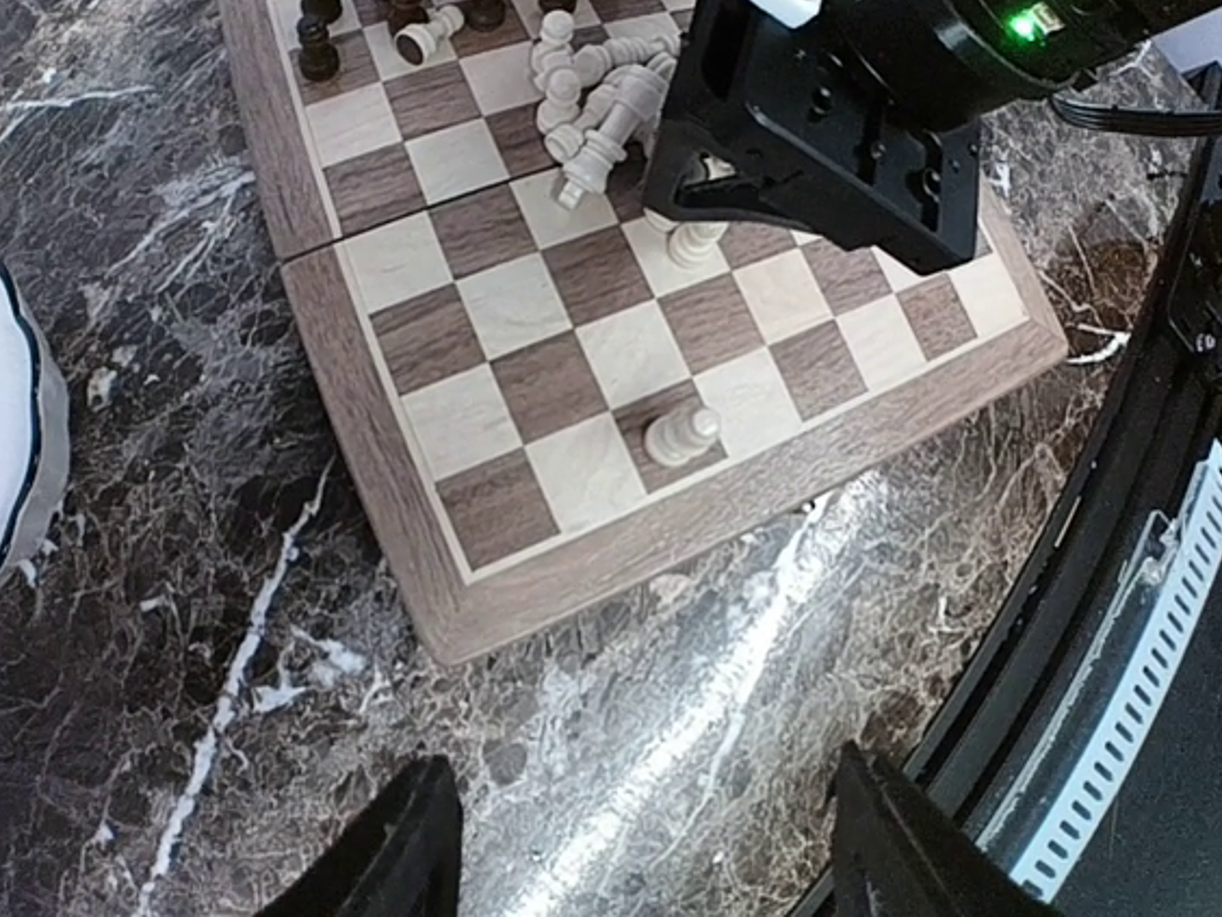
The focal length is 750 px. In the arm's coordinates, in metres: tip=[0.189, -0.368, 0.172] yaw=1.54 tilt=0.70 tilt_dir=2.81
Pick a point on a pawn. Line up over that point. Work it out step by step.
Pawn: pixel (317, 61)
Where the gripper would land: (533, 668)
Gap right in the image ≈ -0.088 m
Gap up in the image ≈ 0.208 m
Image right, in the arm's axes = (cos(yaw), sin(yaw)) = (cos(1.54), sin(1.54)) = (0.031, 1.000)
Image up, in the arm's axes = (-sin(yaw), cos(yaw)) = (-1.000, 0.031)
Move = gap right × image right + gap up × image up = -0.088 × (0.031, 1.000) + 0.208 × (-1.000, 0.031) = (-0.211, -0.082) m
Goal = tip + move = (0.189, -0.368) + (-0.211, -0.082) = (-0.022, -0.450) m
Length of the move = √((-0.211)² + (-0.082)²) = 0.226 m
Lined up before the move (within 0.02 m)? 0.226 ≥ 0.02, so no
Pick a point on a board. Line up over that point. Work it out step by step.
Board: pixel (501, 337)
Where the gripper would land: (533, 668)
Gap right in the image ≈ -0.013 m
Gap up in the image ≈ 0.108 m
Image right, in the arm's axes = (cos(yaw), sin(yaw)) = (cos(1.54), sin(1.54)) = (0.031, 1.000)
Image up, in the arm's axes = (-sin(yaw), cos(yaw)) = (-1.000, 0.031)
Move = gap right × image right + gap up × image up = -0.013 × (0.031, 1.000) + 0.108 × (-1.000, 0.031) = (-0.108, -0.010) m
Goal = tip + move = (0.189, -0.368) + (-0.108, -0.010) = (0.081, -0.378) m
Length of the move = √((-0.108)² + (-0.010)²) = 0.108 m
Lined up before the move (within 0.02 m)? 0.108 ≥ 0.02, so no
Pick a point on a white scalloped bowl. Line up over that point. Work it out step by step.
White scalloped bowl: pixel (9, 386)
Where the gripper would land: (533, 668)
Gap right in the image ≈ -0.180 m
Gap up in the image ≈ 0.082 m
Image right, in the arm's axes = (cos(yaw), sin(yaw)) = (cos(1.54), sin(1.54)) = (0.031, 1.000)
Image up, in the arm's axes = (-sin(yaw), cos(yaw)) = (-1.000, 0.031)
Move = gap right × image right + gap up × image up = -0.180 × (0.031, 1.000) + 0.082 × (-1.000, 0.031) = (-0.088, -0.177) m
Goal = tip + move = (0.189, -0.368) + (-0.088, -0.177) = (0.101, -0.545) m
Length of the move = √((-0.088)² + (-0.177)²) = 0.198 m
Lined up before the move (within 0.02 m)? 0.198 ≥ 0.02, so no
